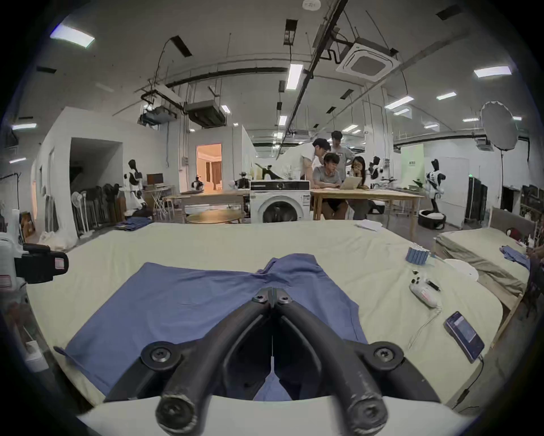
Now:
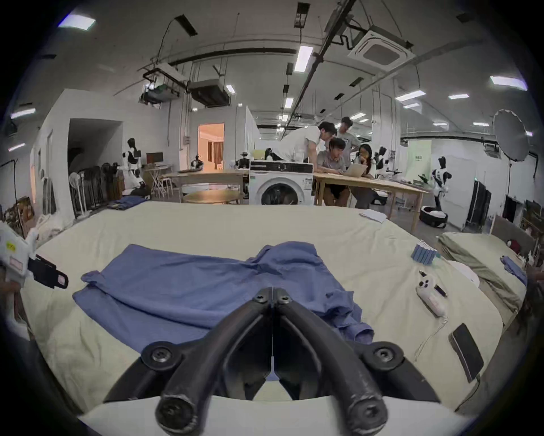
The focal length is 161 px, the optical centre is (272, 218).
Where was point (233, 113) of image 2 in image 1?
[229, 132]
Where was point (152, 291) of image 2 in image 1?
[174, 302]
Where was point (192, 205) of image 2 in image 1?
[197, 225]
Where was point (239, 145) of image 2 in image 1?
[237, 164]
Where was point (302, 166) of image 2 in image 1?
[299, 183]
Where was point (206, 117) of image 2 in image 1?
[203, 138]
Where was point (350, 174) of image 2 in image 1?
[346, 187]
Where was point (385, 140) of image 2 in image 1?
[379, 149]
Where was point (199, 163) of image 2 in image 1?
[199, 183]
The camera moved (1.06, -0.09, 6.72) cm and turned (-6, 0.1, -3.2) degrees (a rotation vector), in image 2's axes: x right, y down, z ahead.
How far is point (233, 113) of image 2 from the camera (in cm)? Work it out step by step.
In image 1: (229, 132)
Lens distortion: too large to triangulate
Depth by eye ≈ 528.0 cm
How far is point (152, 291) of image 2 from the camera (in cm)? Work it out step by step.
In image 1: (174, 302)
Lens distortion: too large to triangulate
Depth by eye ≈ 27.3 cm
